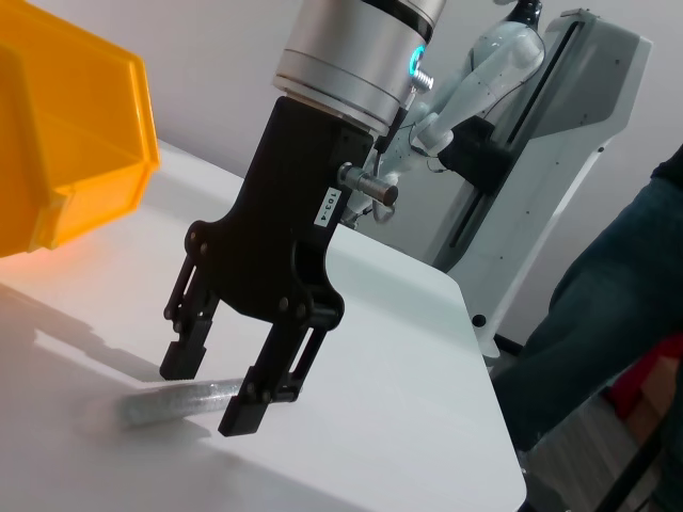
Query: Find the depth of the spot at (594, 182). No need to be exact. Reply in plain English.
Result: The distance from the camera to the spot at (594, 182) is 104 in.
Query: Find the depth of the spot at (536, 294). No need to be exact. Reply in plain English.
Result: The distance from the camera to the spot at (536, 294) is 111 in.
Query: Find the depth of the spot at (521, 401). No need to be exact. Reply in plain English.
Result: The distance from the camera to the spot at (521, 401) is 53 in.
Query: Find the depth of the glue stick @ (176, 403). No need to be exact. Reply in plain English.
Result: The distance from the camera to the glue stick @ (176, 403) is 13 in.
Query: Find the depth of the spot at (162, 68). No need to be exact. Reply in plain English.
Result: The distance from the camera to the spot at (162, 68) is 30 in.
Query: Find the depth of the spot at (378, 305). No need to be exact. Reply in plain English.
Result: The distance from the camera to the spot at (378, 305) is 22 in.
